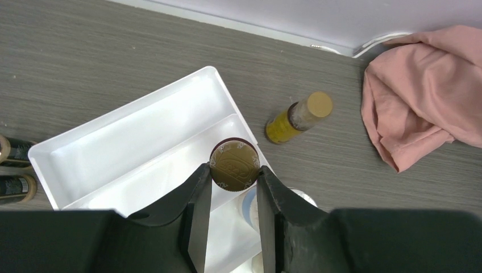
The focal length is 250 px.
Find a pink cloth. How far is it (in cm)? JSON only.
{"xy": [422, 103], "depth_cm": 37.4}
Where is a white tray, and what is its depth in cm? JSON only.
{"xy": [124, 157], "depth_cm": 35.6}
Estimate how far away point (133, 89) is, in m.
0.377
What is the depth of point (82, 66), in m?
0.371
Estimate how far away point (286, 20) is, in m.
0.422
